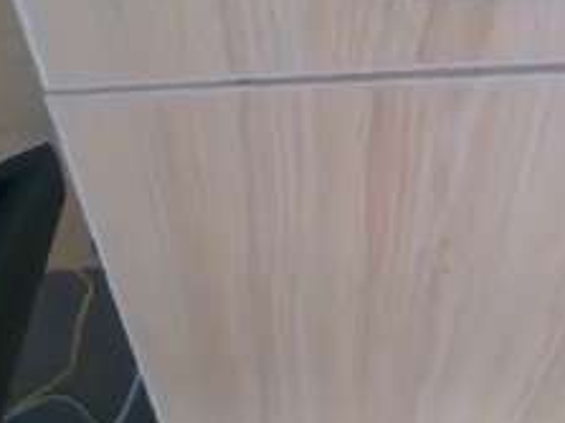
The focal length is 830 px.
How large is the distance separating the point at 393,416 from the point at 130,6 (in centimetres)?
51.2

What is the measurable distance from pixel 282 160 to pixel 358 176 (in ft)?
0.160

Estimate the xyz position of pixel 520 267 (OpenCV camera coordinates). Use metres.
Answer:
(0.171, 0.040, 0.590)

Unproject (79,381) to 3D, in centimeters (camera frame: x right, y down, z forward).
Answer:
(-31.0, 26.1, 129.5)

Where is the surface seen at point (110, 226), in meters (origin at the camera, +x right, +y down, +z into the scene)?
(-0.105, 0.009, 0.517)

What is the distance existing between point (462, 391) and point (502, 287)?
0.173 meters

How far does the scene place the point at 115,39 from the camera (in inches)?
15.82

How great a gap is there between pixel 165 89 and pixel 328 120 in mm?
89

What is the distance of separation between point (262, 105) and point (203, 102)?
0.031m

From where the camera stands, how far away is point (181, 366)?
66.7cm

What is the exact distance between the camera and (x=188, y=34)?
0.403 meters

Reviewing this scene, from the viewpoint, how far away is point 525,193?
0.523m

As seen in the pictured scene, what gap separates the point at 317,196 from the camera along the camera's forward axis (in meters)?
0.508

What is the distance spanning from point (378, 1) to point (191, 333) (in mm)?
323

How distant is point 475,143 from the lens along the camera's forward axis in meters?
0.481

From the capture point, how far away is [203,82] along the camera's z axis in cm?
42.8

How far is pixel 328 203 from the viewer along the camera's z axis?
51.6 centimetres

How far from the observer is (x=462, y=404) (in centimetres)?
76.6
